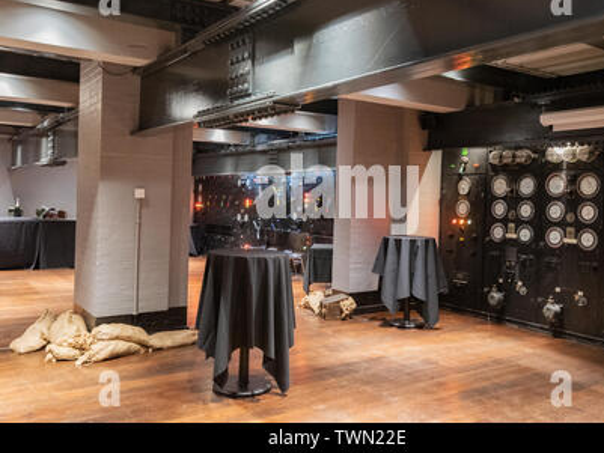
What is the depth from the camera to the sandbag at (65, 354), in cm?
497.3
